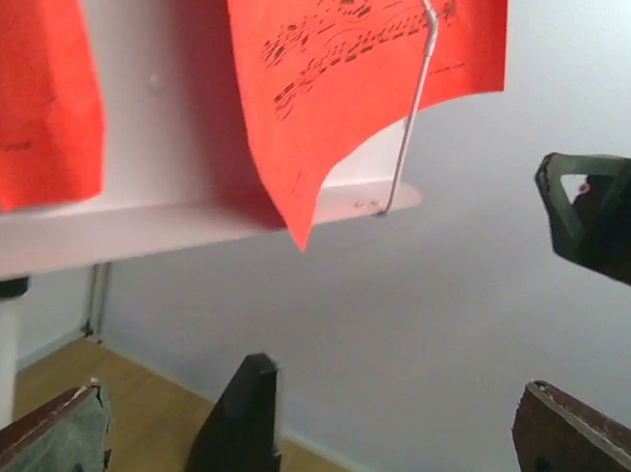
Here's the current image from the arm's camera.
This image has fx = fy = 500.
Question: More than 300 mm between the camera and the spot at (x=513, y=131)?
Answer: Yes.

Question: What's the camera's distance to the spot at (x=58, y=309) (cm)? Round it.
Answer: 82 cm.

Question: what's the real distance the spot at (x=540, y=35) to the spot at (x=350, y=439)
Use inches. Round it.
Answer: 26 in.

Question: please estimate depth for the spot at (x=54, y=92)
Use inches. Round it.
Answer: 6 in.

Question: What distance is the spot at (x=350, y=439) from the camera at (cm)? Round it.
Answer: 81 cm.

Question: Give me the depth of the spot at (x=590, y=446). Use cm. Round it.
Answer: 7 cm.

